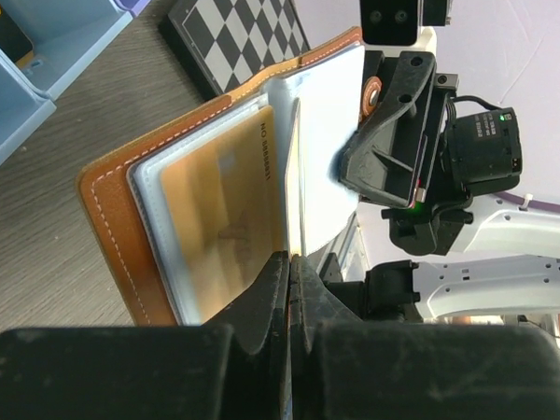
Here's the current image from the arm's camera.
the spot at pixel (236, 306) z-depth	9.1 centimetres
point-to-point distance the spot at pixel (270, 326)–the spot at pixel (88, 73)	26.2 centimetres
closer: the spot at pixel (150, 33) or the spot at pixel (380, 283)	the spot at pixel (150, 33)
3D distance between the spot at pixel (150, 33) and the spot at pixel (351, 341)	36.2 centimetres
the spot at pixel (351, 341) depth (from camera)	3.3 centimetres
